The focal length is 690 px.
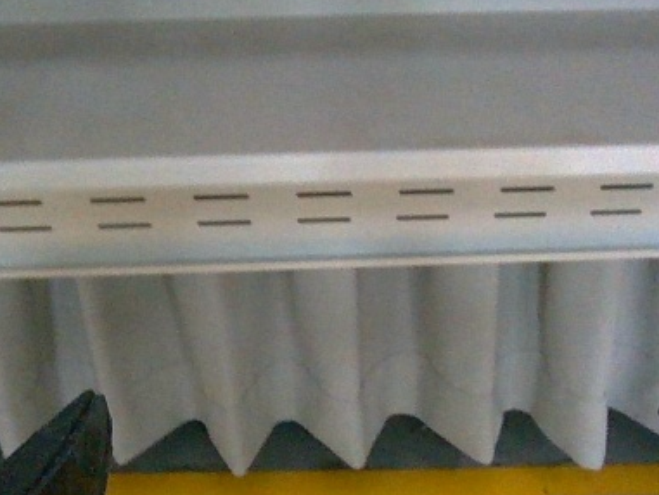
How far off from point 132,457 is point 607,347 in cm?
53.7

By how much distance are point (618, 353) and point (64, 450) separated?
828 mm

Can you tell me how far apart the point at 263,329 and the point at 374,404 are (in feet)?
0.50

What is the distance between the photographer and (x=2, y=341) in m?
0.73

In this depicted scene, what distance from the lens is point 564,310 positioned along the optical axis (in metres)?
0.77

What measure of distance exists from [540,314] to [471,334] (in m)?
0.10

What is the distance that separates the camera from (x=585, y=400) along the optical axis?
77.4 cm

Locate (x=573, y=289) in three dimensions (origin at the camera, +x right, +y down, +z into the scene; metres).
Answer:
(0.264, 0.046, 0.758)

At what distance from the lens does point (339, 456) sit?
0.76 metres

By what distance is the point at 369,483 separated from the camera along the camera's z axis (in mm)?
789

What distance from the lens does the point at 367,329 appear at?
81.9 centimetres

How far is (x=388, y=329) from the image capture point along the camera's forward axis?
82.5cm

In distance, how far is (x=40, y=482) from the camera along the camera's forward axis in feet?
0.26

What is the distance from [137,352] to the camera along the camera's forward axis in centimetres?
78.0

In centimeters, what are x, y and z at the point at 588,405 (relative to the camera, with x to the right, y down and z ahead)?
(28.4, 17.4, 76.7)

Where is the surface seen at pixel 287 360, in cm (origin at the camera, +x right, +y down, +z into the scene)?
(-5.0, 13.4, 81.9)

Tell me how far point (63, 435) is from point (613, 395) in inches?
31.29

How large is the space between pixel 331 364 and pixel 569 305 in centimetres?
27.3
